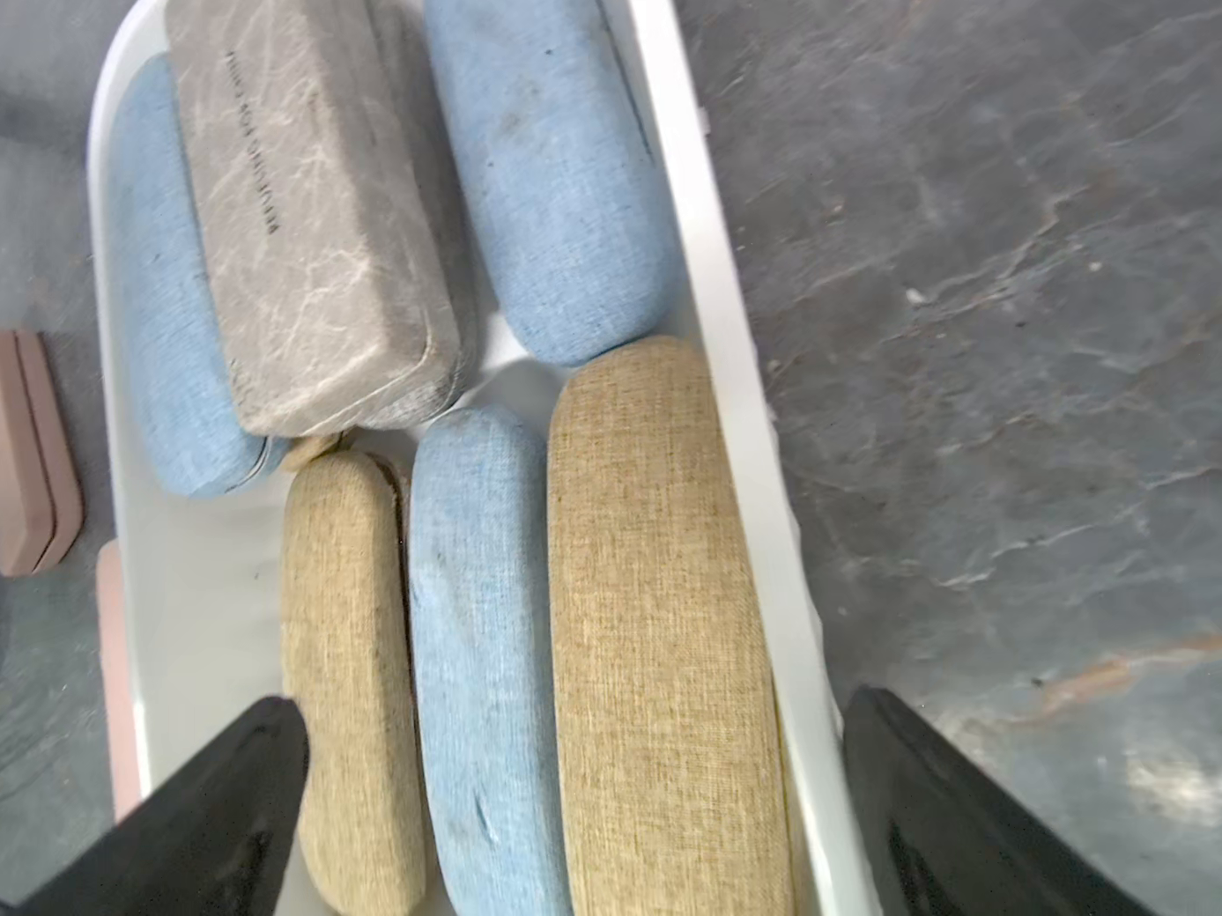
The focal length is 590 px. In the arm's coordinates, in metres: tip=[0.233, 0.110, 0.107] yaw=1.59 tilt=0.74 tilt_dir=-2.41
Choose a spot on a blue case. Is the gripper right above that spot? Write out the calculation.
Blue case: at (205, 455)
Spot straight below the gripper: (709, 614)
Error right in the image ≈ -0.160 m
Error up in the image ≈ 0.035 m
Image right, in the arm's axes = (cos(yaw), sin(yaw)) = (cos(1.59), sin(1.59)) = (-0.019, 1.000)
Image up, in the arm's axes = (-sin(yaw), cos(yaw)) = (-1.000, -0.019)
Move = error right * image right + error up * image up = -0.160 * (-0.019, 1.000) + 0.035 * (-1.000, -0.019) = (-0.032, -0.161) m
Target = tip + move = (0.233, 0.110) + (-0.032, -0.161) = (0.201, -0.051) m
Distance to move = sqrt((-0.032)^2 + (-0.161)^2) = 0.164 m
Lined up (within 0.02 m)? 0.164 >= 0.02, so no
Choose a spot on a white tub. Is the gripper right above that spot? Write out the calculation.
White tub: at (199, 550)
Spot straight below the gripper: (709, 614)
Error right in the image ≈ -0.211 m
Error up in the image ≈ -0.004 m
Image right, in the arm's axes = (cos(yaw), sin(yaw)) = (cos(1.59), sin(1.59)) = (-0.019, 1.000)
Image up, in the arm's axes = (-sin(yaw), cos(yaw)) = (-1.000, -0.019)
Move = error right * image right + error up * image up = -0.211 * (-0.019, 1.000) + (-0.004) * (-1.000, -0.019) = (0.008, -0.211) m
Target = tip + move = (0.233, 0.110) + (0.008, -0.211) = (0.241, -0.101) m
Distance to move = sqrt(0.008^2 + (-0.211)^2) = 0.211 m
Lined up (within 0.02 m)? 0.211 >= 0.02, so no
